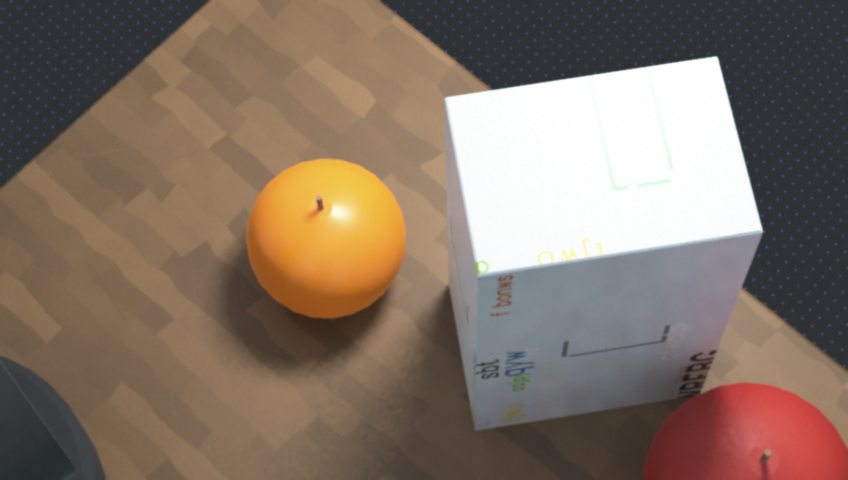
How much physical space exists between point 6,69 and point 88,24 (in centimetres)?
7.9

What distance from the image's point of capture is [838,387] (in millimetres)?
718

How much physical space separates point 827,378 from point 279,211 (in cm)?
23.5

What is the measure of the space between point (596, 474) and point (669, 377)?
5.1 centimetres

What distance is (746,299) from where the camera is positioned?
0.734 meters

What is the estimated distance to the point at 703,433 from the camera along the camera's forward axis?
64.1 centimetres

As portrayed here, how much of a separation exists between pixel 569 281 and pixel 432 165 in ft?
0.640

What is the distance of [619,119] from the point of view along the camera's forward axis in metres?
0.583

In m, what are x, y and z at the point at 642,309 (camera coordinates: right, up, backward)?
(0.077, -0.024, -0.614)

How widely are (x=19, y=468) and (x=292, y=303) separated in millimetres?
153

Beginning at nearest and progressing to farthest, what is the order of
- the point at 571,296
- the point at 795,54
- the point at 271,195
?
the point at 571,296
the point at 271,195
the point at 795,54

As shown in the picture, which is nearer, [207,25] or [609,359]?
[609,359]

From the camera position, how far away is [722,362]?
0.723m

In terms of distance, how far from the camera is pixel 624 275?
58.1cm

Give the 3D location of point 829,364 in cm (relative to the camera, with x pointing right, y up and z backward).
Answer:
(16.8, -5.2, -72.2)

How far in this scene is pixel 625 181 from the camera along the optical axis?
57.3cm

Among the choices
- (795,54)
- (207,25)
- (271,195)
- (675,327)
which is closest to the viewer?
(675,327)

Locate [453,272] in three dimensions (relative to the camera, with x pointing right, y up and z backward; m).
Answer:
(0.012, -0.013, -0.692)

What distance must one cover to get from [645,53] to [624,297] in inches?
35.14

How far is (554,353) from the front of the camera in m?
0.641

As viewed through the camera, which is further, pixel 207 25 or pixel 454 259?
pixel 207 25

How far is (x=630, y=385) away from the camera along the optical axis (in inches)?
27.20

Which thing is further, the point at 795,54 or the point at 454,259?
the point at 795,54
